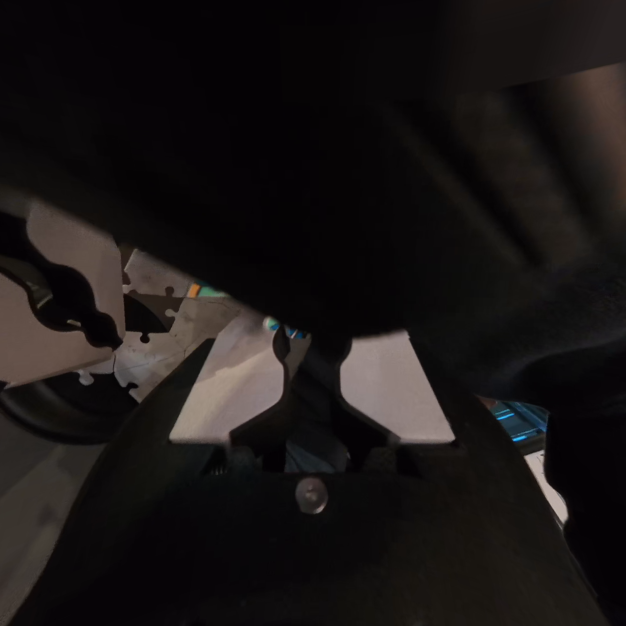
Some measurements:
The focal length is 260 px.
Find the depth of the spot at pixel 509,379. Reply in plain English. The depth is 17.1 cm.
distance from the spot at pixel 4,27 to the spot at pixel 450,133? Reply in plain English. About 4.1 cm apart.
The spot at pixel 536,280 farther than the spot at pixel 492,432 by? Reply in plain English. Around 3.9 cm, I think.
Can you estimate how far the spot at pixel 44,477 is from the spot at pixel 492,432? Reply in plain English. The distance is about 15.9 cm.
From the camera's viewpoint, is the spot at pixel 4,27 closer in than the spot at pixel 44,477? yes
Is the distance from the camera to the spot at pixel 450,133 greater than the distance to the spot at pixel 17,538? no
